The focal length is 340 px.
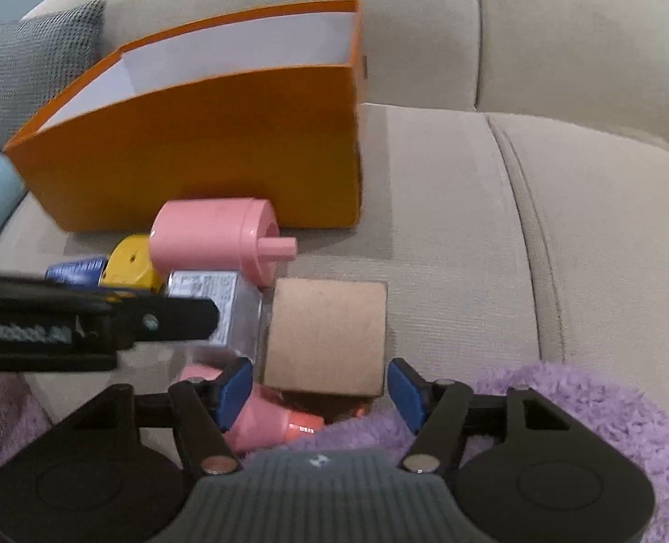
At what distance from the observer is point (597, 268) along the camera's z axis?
0.204 m

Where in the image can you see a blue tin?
(77, 271)

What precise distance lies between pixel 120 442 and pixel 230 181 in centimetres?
18.5

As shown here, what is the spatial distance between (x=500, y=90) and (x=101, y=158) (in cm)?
44.7

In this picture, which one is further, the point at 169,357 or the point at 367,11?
the point at 367,11

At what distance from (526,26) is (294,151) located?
37.7 cm

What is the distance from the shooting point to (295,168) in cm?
20.1

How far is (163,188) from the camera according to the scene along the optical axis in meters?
0.217

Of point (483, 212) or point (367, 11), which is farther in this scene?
point (367, 11)

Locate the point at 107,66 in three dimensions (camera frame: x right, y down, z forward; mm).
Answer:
(-257, -240, 274)

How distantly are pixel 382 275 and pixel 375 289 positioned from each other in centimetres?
4.5

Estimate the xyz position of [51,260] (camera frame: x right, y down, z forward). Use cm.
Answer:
(-28.2, -1.4, 25.4)

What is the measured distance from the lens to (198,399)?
8.0 cm

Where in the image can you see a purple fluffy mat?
(580,415)

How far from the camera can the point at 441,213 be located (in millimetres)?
241

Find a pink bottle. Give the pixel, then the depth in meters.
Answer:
(272, 422), 0.163 meters

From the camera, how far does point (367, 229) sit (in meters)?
0.242

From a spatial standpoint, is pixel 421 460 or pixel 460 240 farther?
pixel 460 240

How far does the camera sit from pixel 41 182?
0.206 meters

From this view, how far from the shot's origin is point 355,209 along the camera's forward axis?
229 mm

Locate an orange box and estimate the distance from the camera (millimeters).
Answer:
[217, 158], 195 millimeters

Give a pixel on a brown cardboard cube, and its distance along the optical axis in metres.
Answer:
[327, 337], 0.168 metres

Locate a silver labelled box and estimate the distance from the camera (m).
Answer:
(231, 305), 0.173 m
